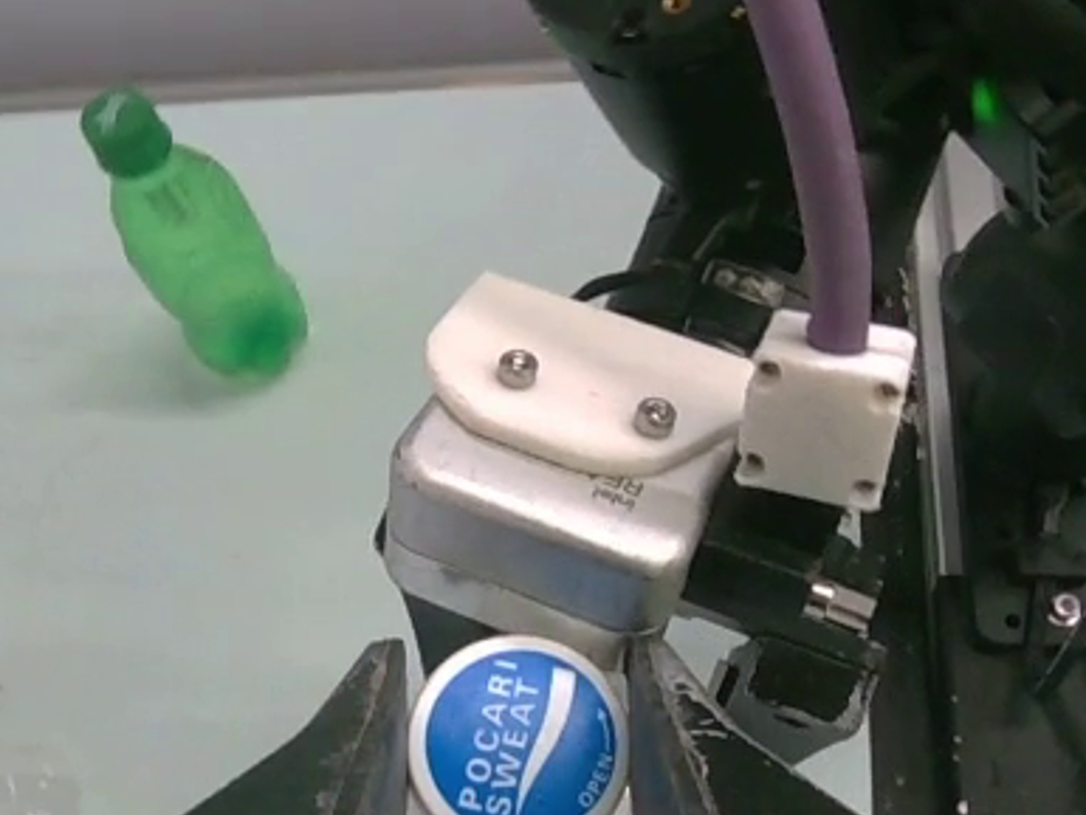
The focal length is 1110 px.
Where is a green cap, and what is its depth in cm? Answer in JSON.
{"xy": [122, 125], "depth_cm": 43.3}
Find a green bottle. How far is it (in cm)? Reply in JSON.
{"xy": [198, 246], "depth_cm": 48.9}
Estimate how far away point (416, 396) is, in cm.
55.1
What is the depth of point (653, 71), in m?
0.17
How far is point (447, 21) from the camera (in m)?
0.68
